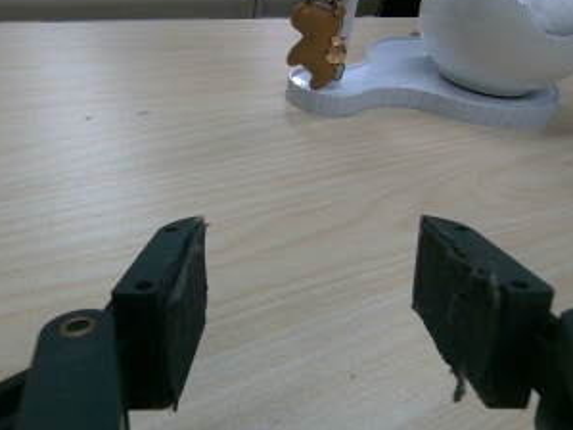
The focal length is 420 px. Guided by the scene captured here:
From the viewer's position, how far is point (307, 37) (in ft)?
0.902

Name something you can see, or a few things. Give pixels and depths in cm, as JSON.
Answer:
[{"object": "bear charm", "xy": [317, 39], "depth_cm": 27.4}]

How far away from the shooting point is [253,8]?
1.581 metres

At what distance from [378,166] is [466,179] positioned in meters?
0.054

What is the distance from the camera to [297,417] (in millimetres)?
126

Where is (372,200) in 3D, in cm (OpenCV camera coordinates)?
(4.6, -0.8, 22.4)

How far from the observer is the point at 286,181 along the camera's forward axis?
0.226 meters

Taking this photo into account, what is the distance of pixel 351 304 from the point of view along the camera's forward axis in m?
0.165

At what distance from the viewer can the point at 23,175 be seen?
7.75 inches

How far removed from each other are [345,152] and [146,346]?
0.209 m

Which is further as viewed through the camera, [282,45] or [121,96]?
[282,45]

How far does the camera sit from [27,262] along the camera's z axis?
156mm

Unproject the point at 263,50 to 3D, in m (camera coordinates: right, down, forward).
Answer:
(-0.022, -0.154, 0.388)

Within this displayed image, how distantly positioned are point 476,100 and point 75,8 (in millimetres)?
1447

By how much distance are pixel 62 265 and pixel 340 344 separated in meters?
0.110

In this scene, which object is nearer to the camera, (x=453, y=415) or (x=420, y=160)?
(x=453, y=415)

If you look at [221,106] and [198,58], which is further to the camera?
[198,58]

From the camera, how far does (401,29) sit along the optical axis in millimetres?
516
